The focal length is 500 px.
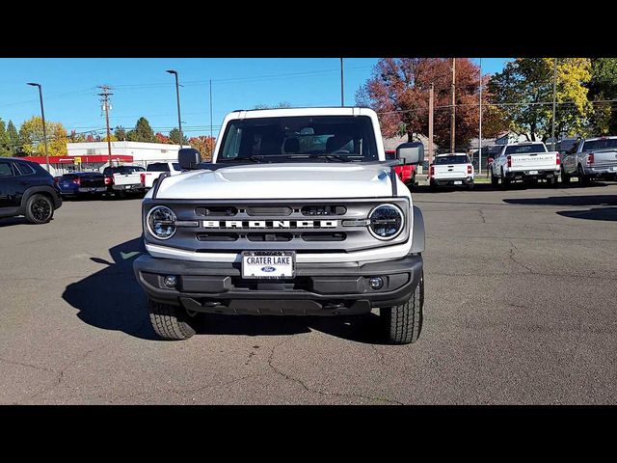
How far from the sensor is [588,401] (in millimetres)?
3018

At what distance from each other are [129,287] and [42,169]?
364 inches

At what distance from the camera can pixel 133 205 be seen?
19422 millimetres

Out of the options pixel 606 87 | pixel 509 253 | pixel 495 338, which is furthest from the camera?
pixel 606 87

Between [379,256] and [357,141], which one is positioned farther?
[357,141]

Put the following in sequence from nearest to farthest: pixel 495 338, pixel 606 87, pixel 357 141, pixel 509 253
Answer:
pixel 495 338, pixel 357 141, pixel 509 253, pixel 606 87

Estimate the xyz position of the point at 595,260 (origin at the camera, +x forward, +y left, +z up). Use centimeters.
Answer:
(678, -389, -40)

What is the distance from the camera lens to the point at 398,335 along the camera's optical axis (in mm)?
3873

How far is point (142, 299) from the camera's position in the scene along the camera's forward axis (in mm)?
5461

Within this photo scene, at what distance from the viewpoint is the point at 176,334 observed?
13.4 feet

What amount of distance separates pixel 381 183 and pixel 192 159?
2.32 meters

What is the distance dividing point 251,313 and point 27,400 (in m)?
1.51

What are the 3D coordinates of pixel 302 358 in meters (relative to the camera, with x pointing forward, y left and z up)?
(3.80, 0.05, -0.96)

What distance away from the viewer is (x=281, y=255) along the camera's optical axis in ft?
10.6

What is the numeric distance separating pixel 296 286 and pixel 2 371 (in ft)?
7.50

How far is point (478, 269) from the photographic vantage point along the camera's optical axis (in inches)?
259

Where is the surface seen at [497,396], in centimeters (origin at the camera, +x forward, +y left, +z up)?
(311, -118, -103)

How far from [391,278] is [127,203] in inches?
783

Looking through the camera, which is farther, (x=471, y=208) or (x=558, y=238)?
(x=471, y=208)

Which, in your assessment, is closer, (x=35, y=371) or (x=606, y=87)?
(x=35, y=371)

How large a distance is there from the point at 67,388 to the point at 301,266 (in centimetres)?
178

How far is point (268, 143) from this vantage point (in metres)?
5.06

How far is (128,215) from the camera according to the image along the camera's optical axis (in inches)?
605
